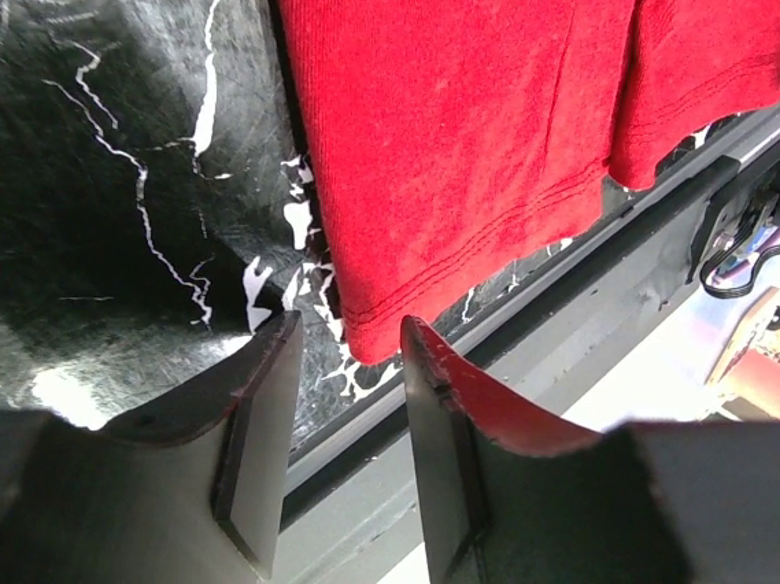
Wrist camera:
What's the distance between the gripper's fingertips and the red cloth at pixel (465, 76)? About 3 inches
